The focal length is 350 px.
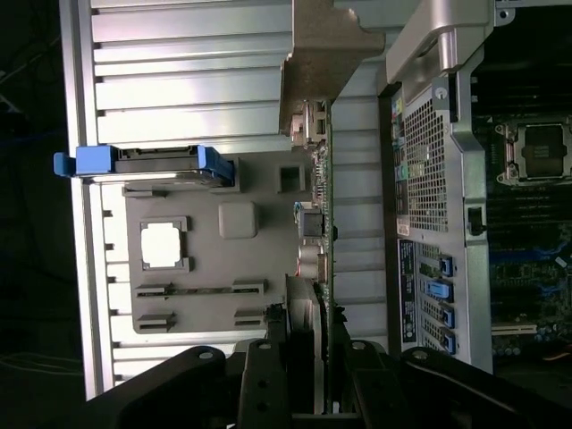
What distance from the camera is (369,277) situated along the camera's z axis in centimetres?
41.6

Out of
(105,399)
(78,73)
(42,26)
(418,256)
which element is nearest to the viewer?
(105,399)

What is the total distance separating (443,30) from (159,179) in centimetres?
23.7

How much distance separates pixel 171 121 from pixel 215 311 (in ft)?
0.76

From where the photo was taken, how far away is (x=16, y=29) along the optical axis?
4.199ft

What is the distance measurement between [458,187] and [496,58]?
0.21 metres

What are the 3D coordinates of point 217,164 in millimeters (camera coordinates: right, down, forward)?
(-54, -44, 282)

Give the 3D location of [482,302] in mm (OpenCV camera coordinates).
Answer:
(140, 59, 248)

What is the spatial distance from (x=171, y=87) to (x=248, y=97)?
0.09 metres

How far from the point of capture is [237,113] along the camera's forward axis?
0.41 m

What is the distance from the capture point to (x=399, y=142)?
37.4 centimetres

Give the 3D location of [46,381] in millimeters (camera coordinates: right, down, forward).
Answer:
(-892, 608, 1303)

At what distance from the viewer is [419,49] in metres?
0.28

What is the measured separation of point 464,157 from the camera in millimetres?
245

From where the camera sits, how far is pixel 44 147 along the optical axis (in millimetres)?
1275

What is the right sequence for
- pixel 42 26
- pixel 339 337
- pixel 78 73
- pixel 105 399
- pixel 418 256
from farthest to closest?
pixel 42 26 > pixel 78 73 > pixel 418 256 > pixel 339 337 > pixel 105 399

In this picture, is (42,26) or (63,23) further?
(42,26)

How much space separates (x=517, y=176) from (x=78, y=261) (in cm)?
52.0

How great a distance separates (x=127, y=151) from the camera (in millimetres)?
264

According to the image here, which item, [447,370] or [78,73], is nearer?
[447,370]

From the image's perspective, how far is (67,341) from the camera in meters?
1.29

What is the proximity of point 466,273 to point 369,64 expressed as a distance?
10.70 inches

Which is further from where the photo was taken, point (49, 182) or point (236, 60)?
point (49, 182)
